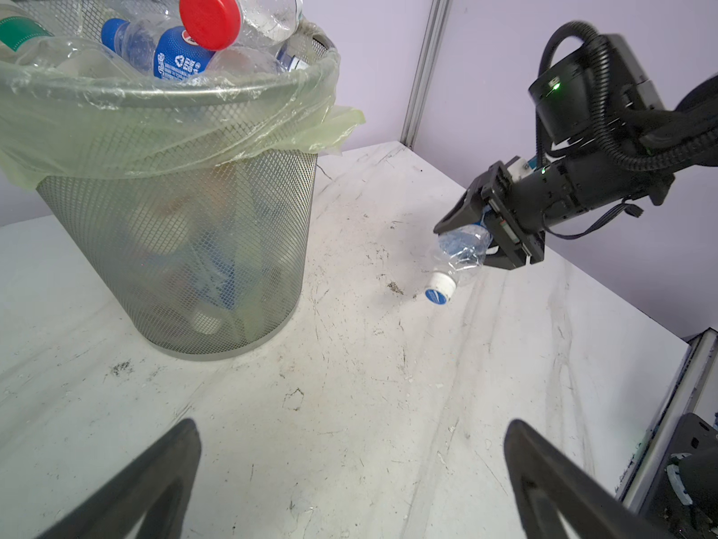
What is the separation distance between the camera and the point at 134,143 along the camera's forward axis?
15.8cm

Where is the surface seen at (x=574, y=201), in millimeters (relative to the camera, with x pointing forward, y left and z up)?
(285, -202, 60)

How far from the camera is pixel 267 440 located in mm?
310

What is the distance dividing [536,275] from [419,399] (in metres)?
0.336

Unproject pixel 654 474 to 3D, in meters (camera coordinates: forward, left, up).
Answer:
(0.349, -0.333, -0.217)

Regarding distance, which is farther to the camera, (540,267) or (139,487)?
(540,267)

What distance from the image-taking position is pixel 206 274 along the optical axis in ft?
0.847

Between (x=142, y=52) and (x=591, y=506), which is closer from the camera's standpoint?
(x=591, y=506)

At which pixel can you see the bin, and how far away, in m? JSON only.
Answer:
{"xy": [193, 224], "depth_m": 0.220}

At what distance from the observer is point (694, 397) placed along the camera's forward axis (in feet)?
1.415

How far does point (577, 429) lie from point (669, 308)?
1.184 feet

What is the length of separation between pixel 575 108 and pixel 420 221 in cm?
34.9

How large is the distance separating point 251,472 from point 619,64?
0.457 meters

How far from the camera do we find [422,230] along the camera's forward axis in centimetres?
58.5

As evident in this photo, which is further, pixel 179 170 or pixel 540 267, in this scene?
pixel 540 267

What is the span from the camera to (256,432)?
313 millimetres

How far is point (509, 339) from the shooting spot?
17.38 inches

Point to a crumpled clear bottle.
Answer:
(456,259)

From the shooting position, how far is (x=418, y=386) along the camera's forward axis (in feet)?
1.223
